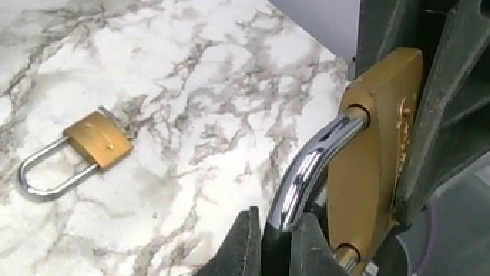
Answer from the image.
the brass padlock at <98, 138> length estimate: 12 cm.
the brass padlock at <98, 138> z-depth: 57 cm.
